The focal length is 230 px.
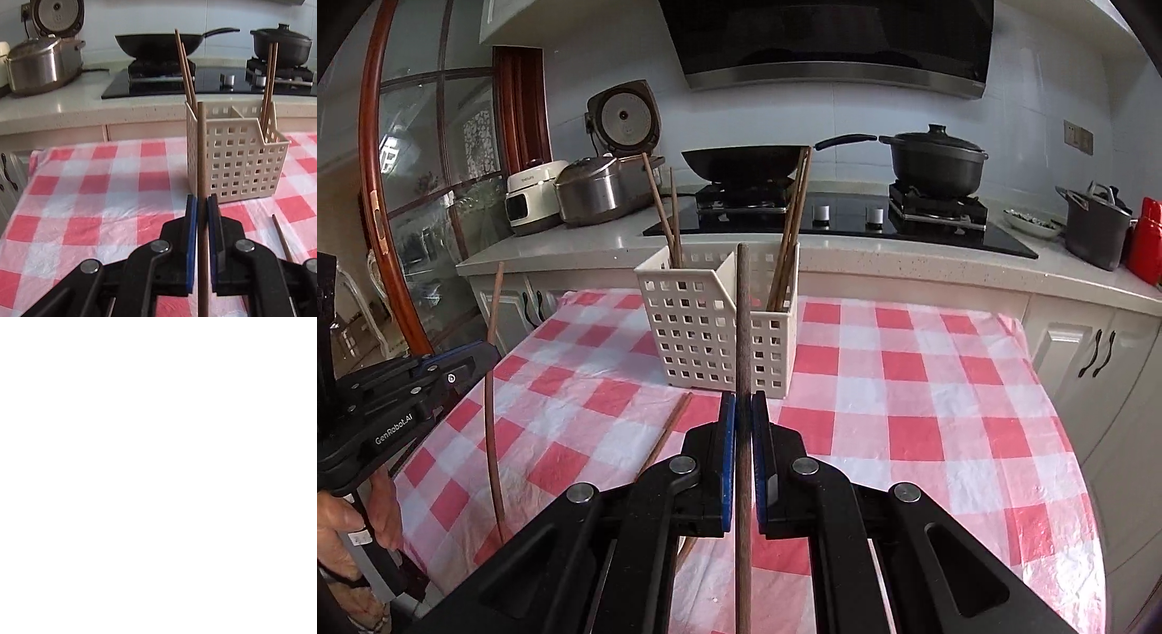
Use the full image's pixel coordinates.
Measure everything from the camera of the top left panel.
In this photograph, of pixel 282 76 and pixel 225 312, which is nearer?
pixel 225 312

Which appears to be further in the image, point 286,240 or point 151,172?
point 151,172

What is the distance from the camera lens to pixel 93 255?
0.283 m

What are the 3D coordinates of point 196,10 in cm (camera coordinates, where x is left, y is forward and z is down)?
(-14.7, 88.0, -68.2)

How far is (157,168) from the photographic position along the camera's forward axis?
17.84 inches

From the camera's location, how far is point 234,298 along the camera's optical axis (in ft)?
0.704

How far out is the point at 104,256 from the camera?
282mm

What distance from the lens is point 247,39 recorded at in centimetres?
95.0

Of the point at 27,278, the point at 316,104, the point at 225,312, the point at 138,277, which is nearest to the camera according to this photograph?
the point at 138,277

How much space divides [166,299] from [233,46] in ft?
3.561

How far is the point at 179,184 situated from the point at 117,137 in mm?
231

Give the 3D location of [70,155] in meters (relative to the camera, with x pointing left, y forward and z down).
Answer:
(0.213, 0.518, -0.004)

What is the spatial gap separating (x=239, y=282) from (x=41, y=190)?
431 mm

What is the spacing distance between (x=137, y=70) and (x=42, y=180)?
43.5cm

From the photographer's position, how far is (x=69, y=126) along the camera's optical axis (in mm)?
518

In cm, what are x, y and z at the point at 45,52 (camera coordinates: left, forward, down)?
(38.7, 61.8, -32.8)

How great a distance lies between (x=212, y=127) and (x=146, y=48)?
18.92 inches

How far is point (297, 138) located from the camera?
20.79 inches

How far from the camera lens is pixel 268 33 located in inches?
24.83

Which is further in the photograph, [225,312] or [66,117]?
[66,117]

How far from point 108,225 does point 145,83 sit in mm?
477

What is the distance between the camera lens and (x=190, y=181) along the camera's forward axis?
37.9cm

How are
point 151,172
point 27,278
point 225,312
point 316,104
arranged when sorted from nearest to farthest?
point 225,312 < point 27,278 < point 151,172 < point 316,104
